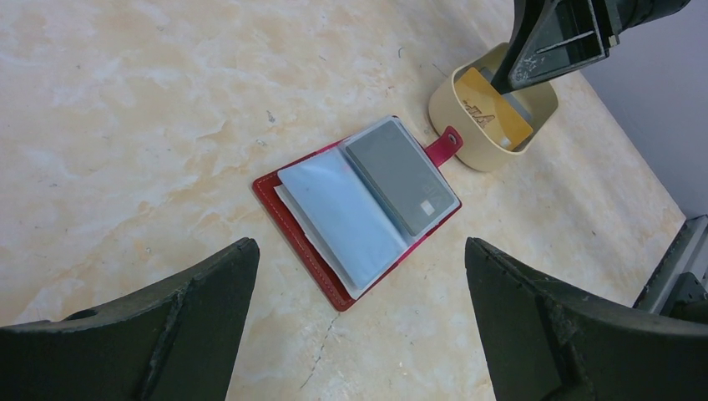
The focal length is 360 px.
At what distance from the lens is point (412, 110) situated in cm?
35.5

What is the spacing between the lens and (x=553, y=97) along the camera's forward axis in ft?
1.409

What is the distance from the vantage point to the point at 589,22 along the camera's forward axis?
1.004ft

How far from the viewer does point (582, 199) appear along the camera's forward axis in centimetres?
44.4

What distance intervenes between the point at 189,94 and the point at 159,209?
0.087 m

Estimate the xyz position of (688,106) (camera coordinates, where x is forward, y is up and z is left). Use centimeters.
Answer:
(59.2, 15.6, -54.5)

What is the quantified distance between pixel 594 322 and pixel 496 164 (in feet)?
0.969

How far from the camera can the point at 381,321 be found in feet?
0.801

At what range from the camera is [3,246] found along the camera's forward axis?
0.548 feet

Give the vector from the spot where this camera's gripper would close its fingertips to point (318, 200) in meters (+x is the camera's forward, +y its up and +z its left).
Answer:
(0.095, 0.020, 0.028)

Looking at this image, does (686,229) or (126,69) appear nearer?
(126,69)

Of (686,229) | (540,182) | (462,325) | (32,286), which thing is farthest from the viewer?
(686,229)

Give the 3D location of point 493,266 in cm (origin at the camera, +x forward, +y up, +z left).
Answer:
(11.8, -2.1, -4.4)

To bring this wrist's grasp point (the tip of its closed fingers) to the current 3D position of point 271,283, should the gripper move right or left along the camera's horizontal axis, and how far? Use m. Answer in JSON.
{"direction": "left", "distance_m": 0.054}

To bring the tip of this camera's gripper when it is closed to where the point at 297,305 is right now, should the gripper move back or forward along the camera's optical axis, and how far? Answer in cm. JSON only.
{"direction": "forward", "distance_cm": 7.2}

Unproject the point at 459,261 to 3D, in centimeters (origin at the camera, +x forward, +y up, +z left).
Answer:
(30.1, -5.1, -8.3)

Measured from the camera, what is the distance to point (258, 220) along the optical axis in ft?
0.761

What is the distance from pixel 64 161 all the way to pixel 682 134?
32.58 inches

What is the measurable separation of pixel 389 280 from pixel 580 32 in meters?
0.273

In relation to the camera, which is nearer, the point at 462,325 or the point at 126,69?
the point at 126,69

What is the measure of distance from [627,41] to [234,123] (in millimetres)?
704

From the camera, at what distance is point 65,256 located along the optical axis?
0.176m

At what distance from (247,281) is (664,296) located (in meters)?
0.515

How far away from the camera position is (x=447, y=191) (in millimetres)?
294

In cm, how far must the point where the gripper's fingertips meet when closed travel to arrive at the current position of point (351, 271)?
8.6

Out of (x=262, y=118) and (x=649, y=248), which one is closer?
(x=262, y=118)

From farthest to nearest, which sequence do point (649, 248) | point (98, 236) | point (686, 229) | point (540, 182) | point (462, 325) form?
point (686, 229)
point (649, 248)
point (540, 182)
point (462, 325)
point (98, 236)
